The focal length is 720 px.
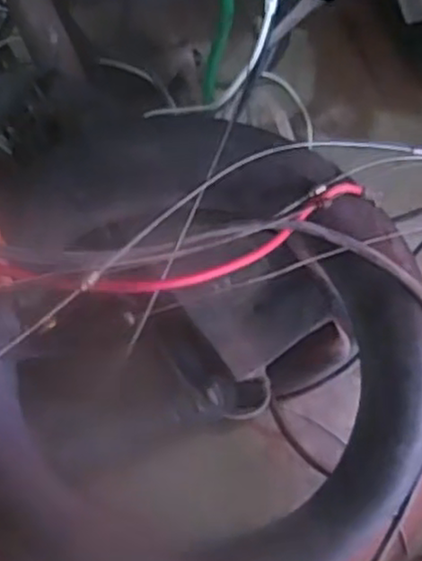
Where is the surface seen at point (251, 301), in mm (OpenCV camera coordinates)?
(29, 15, 504)

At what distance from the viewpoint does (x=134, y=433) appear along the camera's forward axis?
1.827ft

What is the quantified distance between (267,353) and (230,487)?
131mm

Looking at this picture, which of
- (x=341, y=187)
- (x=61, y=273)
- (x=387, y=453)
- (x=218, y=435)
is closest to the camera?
(x=61, y=273)

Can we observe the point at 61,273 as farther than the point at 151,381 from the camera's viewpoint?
No

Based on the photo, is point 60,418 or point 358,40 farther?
point 358,40

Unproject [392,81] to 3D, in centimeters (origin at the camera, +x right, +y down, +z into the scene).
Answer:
(15.6, -17.0, 62.0)

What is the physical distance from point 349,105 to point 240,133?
0.202 meters

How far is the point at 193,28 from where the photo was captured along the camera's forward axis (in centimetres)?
60.4

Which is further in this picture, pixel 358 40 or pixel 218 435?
pixel 358 40

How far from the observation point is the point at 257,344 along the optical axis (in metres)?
0.509

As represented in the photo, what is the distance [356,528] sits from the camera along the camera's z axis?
1.700ft

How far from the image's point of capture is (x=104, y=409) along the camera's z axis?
55.8cm

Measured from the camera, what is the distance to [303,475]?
1.903 feet

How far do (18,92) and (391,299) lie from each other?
1.068 feet

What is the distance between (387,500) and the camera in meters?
0.517

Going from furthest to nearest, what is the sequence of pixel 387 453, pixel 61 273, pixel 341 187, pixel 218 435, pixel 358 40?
pixel 358 40, pixel 218 435, pixel 387 453, pixel 341 187, pixel 61 273

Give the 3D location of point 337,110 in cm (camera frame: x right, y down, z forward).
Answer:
(11.1, -14.9, 63.6)

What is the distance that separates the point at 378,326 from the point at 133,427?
0.205 metres

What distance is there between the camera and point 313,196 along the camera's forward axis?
44.9 cm

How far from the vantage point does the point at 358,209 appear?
0.467 metres

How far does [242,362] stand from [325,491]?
0.119 m

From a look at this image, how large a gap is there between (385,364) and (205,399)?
0.138 m
